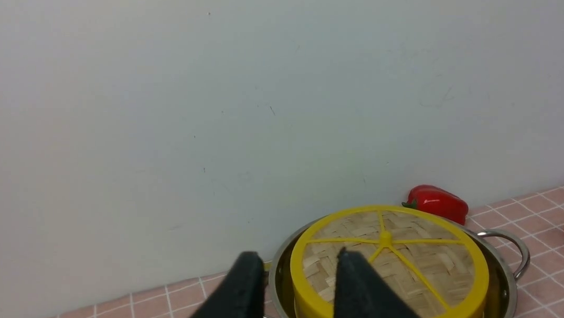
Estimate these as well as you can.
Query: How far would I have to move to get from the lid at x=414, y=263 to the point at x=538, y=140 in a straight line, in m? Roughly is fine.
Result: Roughly 0.40 m
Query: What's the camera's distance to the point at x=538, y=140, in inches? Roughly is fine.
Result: Roughly 30 in
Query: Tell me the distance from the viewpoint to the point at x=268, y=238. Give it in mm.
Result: Roughly 696 mm
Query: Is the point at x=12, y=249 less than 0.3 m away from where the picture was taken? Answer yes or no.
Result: No
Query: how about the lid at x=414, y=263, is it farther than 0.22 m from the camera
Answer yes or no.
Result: Yes
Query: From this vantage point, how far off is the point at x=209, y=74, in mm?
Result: Roughly 568 mm
